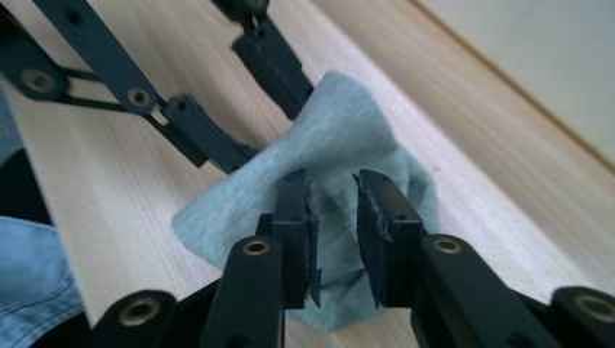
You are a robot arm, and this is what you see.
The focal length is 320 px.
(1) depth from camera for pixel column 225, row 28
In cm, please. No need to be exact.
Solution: It's 19 cm away.
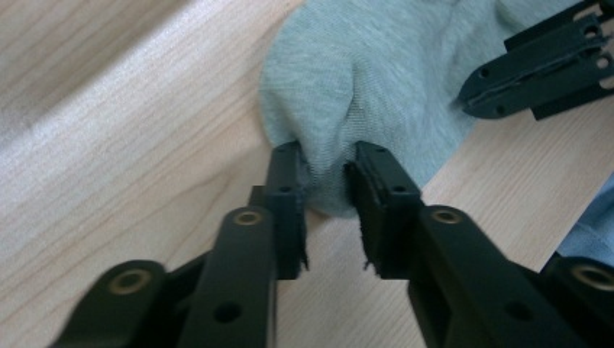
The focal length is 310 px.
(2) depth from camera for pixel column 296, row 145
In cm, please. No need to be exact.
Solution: It's 9 cm away.
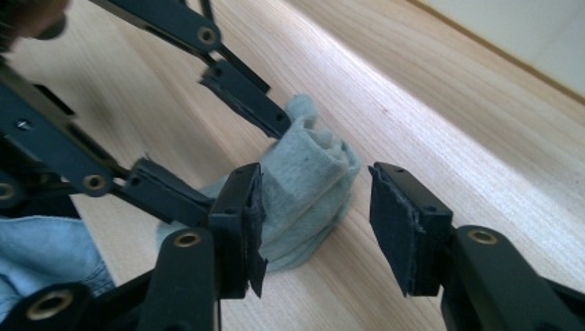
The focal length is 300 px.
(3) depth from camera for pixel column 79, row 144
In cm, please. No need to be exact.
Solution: It's 9 cm away.
